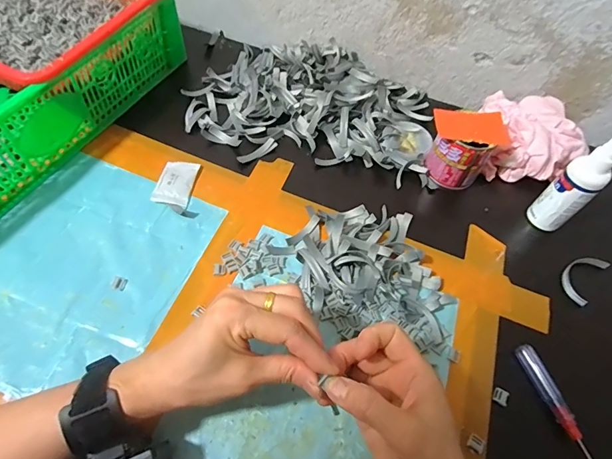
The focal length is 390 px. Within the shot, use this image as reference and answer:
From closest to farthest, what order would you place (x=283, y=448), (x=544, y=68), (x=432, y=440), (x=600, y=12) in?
1. (x=432, y=440)
2. (x=283, y=448)
3. (x=600, y=12)
4. (x=544, y=68)

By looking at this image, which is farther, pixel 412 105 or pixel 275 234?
pixel 412 105

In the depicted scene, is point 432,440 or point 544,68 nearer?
point 432,440

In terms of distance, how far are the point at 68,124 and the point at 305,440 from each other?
428 mm

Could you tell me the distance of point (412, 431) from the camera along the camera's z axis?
0.24m

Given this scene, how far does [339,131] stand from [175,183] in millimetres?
217

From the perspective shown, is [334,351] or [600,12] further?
[600,12]

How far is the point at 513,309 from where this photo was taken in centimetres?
40.8

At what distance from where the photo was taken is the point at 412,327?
38.1 cm

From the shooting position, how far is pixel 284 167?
48.9cm

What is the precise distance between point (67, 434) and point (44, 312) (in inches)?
6.05

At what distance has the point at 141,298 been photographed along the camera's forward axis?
1.236 feet

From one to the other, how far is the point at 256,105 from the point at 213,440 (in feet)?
1.32

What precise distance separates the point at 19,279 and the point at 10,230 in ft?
0.21

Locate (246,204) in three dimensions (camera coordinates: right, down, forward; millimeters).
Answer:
(-68, -29, 452)

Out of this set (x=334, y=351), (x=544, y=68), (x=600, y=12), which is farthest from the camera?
(x=544, y=68)

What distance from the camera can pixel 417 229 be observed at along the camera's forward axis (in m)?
0.52

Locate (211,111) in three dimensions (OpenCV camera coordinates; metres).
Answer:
(-0.128, -0.159, 0.529)

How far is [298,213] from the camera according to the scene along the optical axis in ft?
1.48

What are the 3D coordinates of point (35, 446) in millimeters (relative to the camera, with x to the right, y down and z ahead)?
(-178, 143, 256)

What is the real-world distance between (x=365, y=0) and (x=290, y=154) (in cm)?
23.2

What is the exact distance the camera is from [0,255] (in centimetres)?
38.4

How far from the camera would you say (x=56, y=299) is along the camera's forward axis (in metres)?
0.37
